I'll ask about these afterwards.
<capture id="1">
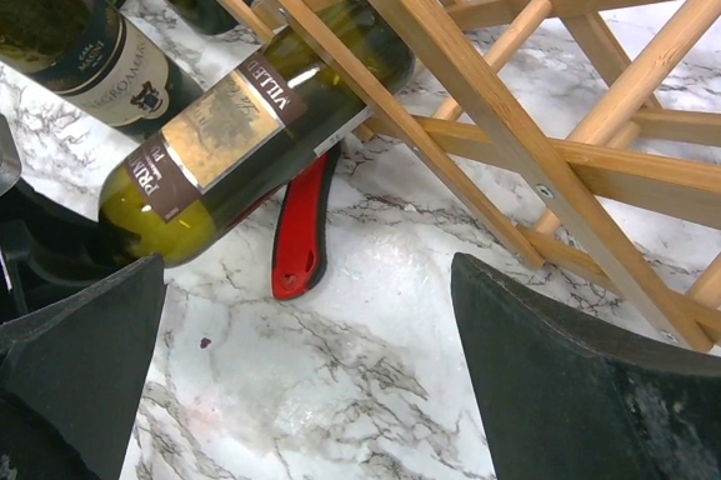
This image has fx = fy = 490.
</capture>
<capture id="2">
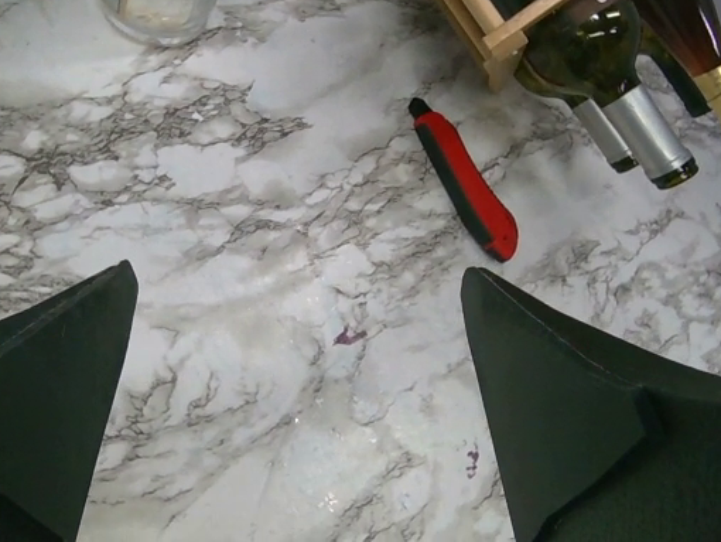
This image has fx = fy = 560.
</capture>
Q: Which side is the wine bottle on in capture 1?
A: Left
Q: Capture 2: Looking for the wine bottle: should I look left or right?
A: Right
